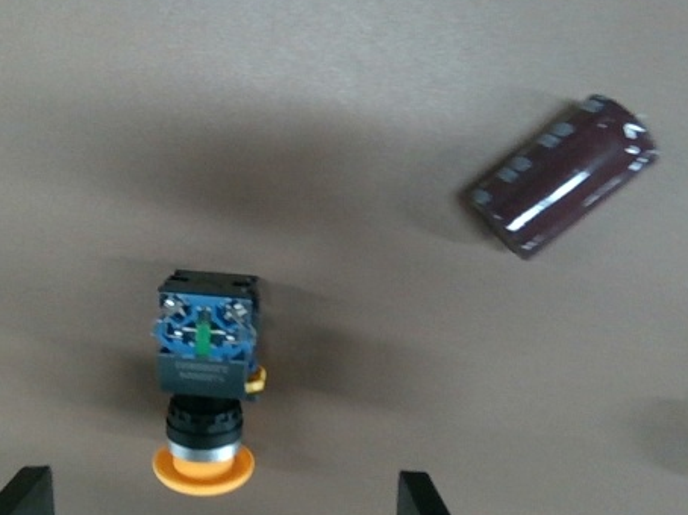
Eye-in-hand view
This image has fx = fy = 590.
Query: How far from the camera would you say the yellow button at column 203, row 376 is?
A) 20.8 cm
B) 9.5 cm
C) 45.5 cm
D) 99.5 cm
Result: A
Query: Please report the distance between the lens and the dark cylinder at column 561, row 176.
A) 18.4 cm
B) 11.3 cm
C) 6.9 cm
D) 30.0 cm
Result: A
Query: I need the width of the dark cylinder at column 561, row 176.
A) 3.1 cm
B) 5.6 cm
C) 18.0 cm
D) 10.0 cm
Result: A
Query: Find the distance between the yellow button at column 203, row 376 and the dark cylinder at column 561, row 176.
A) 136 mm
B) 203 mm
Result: A
